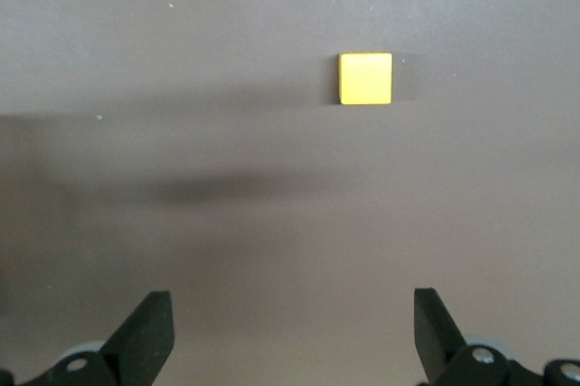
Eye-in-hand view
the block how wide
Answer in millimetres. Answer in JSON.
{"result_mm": 51}

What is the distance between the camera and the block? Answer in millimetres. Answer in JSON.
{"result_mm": 409}

